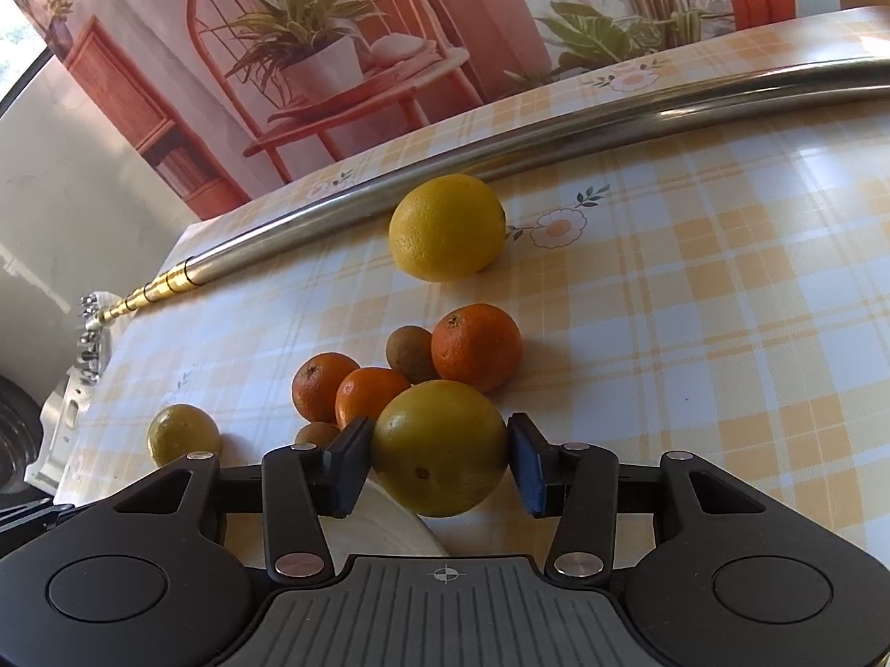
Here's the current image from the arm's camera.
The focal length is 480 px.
Raising the minimum range of a depth filter until one of the yellow fruit near (438, 445) or the lemon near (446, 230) is dropped, which goes first?
[1] the lemon
[2] the yellow fruit
-> 2
To touch the lemon, would the camera have to travel farther than the yellow fruit near (438, 445) is from it?
[1] no
[2] yes
-> 2
